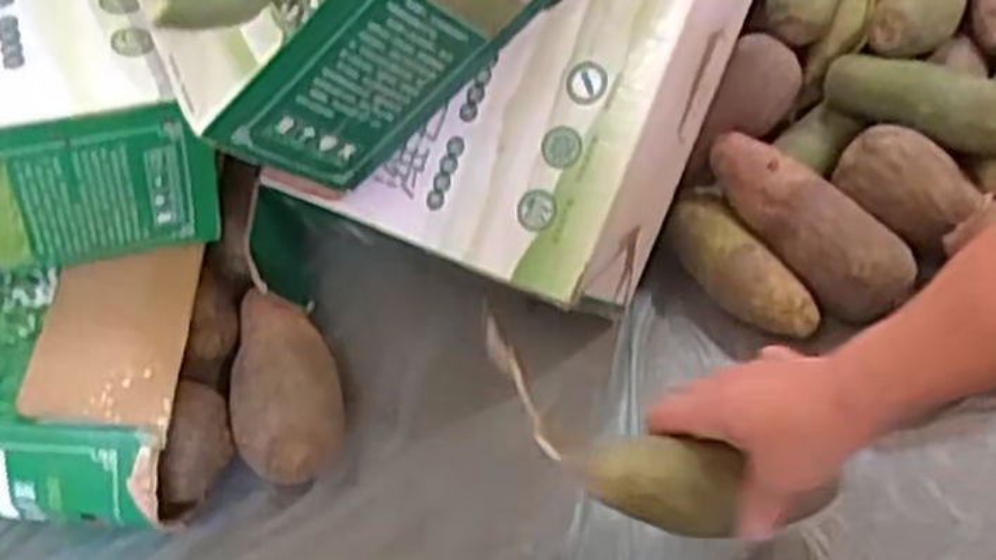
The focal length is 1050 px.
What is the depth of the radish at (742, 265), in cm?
78.9
